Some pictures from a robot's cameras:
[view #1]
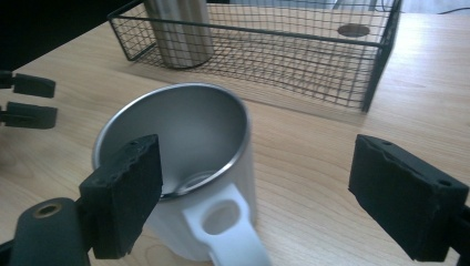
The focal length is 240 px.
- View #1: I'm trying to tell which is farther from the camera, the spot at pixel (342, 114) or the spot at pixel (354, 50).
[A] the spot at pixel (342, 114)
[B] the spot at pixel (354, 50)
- [B]
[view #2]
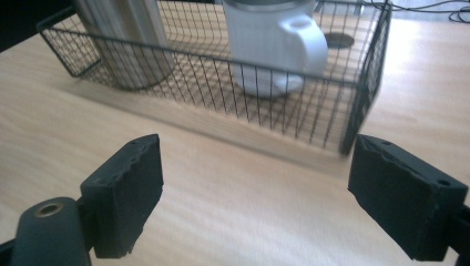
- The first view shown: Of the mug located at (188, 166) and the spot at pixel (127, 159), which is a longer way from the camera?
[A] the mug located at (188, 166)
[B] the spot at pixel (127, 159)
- [A]
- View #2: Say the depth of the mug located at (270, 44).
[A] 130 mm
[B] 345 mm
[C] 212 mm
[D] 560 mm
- [C]
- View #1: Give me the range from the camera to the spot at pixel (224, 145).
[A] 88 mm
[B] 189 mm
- [B]
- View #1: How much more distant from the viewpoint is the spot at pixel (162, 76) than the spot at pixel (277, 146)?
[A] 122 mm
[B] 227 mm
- [A]
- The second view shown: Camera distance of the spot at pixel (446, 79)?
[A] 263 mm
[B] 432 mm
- [A]
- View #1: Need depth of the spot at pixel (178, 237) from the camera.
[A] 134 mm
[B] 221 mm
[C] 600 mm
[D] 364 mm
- [A]
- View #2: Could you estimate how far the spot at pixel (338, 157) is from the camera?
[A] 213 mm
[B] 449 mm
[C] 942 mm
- [A]
